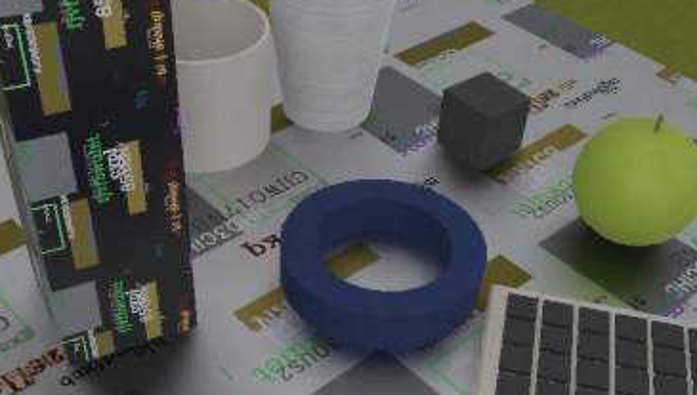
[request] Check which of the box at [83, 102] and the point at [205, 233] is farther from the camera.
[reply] the point at [205, 233]
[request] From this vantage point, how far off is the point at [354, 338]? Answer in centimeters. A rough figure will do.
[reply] approx. 46 cm
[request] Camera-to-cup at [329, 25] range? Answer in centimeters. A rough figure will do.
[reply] approx. 55 cm
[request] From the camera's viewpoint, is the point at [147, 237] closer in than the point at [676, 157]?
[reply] yes
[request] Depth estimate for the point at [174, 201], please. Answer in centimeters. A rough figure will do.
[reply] approx. 41 cm
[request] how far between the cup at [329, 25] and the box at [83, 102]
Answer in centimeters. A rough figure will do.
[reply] approx. 22 cm
